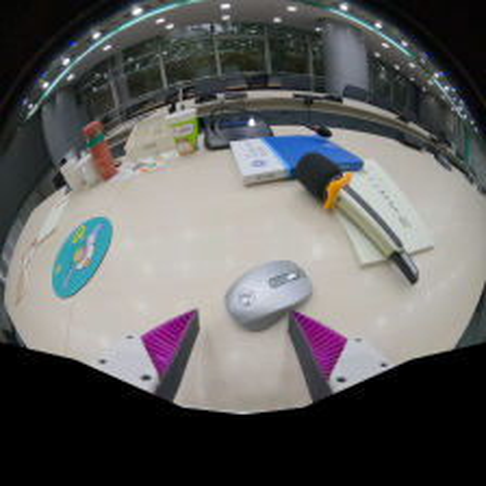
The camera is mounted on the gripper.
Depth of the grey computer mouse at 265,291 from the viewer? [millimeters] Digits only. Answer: 187
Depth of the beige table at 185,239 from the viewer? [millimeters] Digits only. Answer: 286
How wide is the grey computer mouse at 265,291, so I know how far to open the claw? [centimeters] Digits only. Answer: 5.8
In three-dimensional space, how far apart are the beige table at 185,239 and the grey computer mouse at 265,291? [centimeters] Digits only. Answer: 15.9
